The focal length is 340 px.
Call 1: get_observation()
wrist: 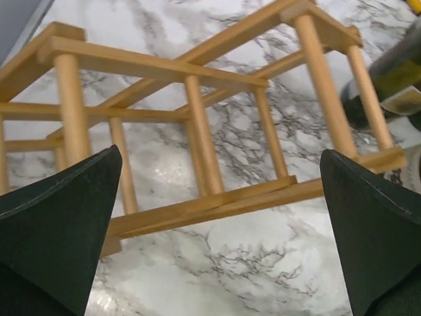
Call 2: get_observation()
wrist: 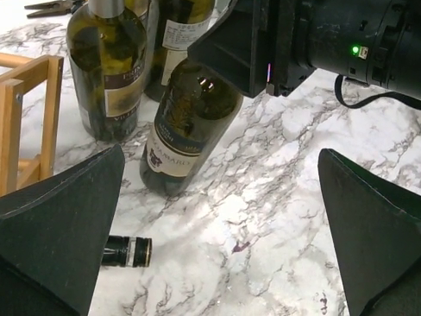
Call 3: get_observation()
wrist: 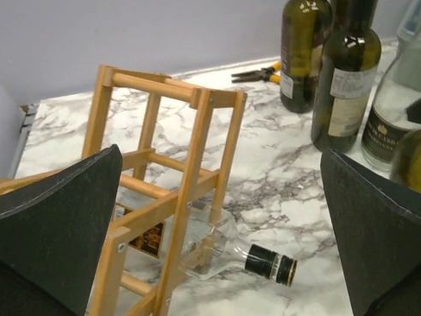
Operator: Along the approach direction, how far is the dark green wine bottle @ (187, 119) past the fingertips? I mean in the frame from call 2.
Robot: The dark green wine bottle @ (187, 119) is 11.5 cm ahead.
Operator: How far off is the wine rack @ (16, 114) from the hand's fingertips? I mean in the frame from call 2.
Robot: The gap is 16.3 cm.
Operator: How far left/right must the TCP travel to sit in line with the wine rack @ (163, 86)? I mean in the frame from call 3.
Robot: Around 6.5 cm left.
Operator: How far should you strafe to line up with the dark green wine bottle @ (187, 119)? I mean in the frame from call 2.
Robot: Around 3.8 cm left.
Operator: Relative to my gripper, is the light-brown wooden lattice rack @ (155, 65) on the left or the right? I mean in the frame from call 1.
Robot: Left, I think.
